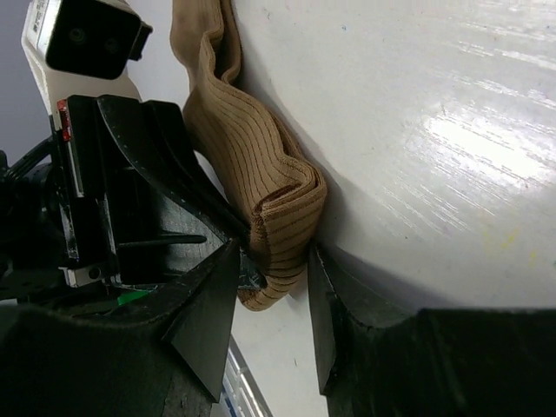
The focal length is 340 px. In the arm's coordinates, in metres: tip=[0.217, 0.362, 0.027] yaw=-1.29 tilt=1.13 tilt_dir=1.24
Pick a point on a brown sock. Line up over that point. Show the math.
Brown sock: pixel (271, 182)
Spot straight below the gripper: (305, 241)
Gap right in the picture ≈ -0.010 m
Gap up in the picture ≈ 0.028 m
Picture right, in the arm's axes = (cos(yaw), sin(yaw)) = (cos(-1.29), sin(-1.29)) = (0.277, -0.961)
Picture up, in the arm's axes = (-sin(yaw), cos(yaw)) = (0.961, 0.277)
Move = gap right × picture right + gap up × picture up = -0.010 × (0.277, -0.961) + 0.028 × (0.961, 0.277) = (0.024, 0.017) m
Target = tip + move = (0.217, 0.362) + (0.024, 0.017) = (0.241, 0.379) m
Distance to move = √(0.024² + 0.017²) = 0.029 m
Lined up to begin with (within 0.02 m)? 0.029 ≥ 0.02, so no
